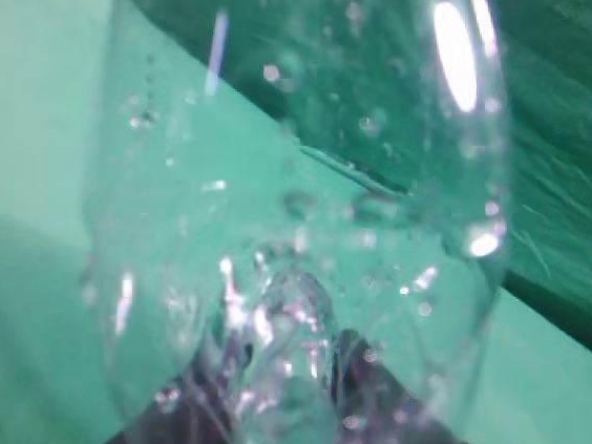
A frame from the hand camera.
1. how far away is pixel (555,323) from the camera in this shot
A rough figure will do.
approximately 19 inches
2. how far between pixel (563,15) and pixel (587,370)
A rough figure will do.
approximately 12 inches
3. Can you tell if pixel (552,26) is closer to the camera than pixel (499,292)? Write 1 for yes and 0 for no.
1
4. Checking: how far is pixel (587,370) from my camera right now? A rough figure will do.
approximately 18 inches
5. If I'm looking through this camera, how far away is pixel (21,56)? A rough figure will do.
approximately 17 inches
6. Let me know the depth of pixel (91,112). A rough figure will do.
approximately 17 inches
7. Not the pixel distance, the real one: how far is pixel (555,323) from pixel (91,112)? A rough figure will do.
approximately 18 inches
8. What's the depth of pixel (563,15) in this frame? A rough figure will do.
approximately 14 inches
